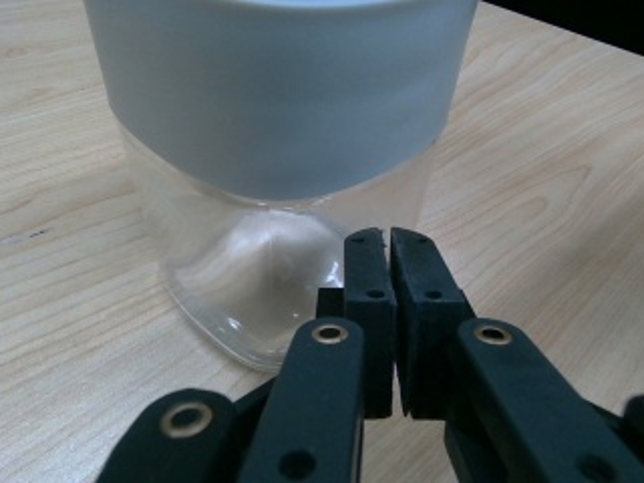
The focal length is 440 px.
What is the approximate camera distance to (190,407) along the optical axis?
0.057 metres

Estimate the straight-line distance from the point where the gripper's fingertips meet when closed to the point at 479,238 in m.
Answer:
0.090

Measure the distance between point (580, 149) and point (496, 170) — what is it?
0.065 metres

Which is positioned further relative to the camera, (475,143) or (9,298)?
(475,143)

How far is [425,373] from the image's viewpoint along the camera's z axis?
2.98 inches

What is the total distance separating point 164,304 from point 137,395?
3.2cm

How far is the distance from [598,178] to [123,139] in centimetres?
24.4

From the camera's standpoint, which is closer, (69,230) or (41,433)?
(41,433)

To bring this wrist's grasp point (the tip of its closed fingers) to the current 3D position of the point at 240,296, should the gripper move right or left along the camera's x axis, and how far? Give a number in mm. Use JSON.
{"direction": "left", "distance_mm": 43}

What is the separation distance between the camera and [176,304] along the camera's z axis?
14.9 cm

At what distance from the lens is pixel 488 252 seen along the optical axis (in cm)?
17.8

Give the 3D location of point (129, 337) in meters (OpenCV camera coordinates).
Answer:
(-0.060, 0.030, 0.139)

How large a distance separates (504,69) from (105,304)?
1.020 ft

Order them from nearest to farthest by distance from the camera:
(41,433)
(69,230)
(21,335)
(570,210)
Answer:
1. (41,433)
2. (21,335)
3. (69,230)
4. (570,210)

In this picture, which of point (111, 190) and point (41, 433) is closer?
point (41, 433)

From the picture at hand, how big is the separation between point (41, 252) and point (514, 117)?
0.258 meters

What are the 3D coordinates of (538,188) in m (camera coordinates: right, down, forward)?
(0.109, -0.027, 0.213)

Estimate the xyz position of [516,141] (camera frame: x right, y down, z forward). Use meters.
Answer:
(0.112, -0.057, 0.244)

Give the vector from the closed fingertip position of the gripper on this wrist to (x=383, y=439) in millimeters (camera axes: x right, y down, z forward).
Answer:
(2, 50, 9)

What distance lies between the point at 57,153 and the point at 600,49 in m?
0.431

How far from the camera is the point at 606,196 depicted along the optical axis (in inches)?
8.39

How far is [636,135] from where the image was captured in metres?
0.263

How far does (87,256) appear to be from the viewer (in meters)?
0.161

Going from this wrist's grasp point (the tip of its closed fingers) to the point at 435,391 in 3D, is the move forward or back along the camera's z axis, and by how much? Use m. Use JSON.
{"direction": "back", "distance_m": 0.035}

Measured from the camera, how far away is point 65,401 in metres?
0.123

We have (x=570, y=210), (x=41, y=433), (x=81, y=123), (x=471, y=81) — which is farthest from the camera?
(x=471, y=81)

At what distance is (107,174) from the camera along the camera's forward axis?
7.71 inches
